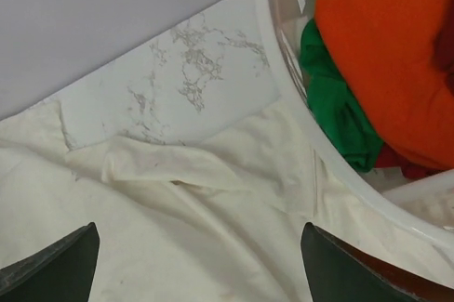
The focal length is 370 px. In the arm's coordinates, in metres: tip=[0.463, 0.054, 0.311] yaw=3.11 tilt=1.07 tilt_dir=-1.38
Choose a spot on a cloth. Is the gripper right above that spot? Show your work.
Cloth: at (381, 10)
Spot straight below the gripper: (297, 238)
Error right in the image ≈ 0.099 m
Error up in the image ≈ 0.205 m
Image right, in the arm's axes = (cos(yaw), sin(yaw)) = (cos(3.11), sin(3.11)) = (-1.000, 0.032)
Image up, in the arm's axes = (-sin(yaw), cos(yaw)) = (-0.032, -1.000)
Move = error right × image right + error up × image up = 0.099 × (-1.000, 0.032) + 0.205 × (-0.032, -1.000) = (-0.106, -0.202) m
New position = tip + move = (0.463, 0.054) + (-0.106, -0.202) = (0.357, -0.148) m
Distance to move = √((-0.106)² + (-0.202)²) = 0.228 m
Lined up (within 0.02 m)? 0.228 ≥ 0.02, so no
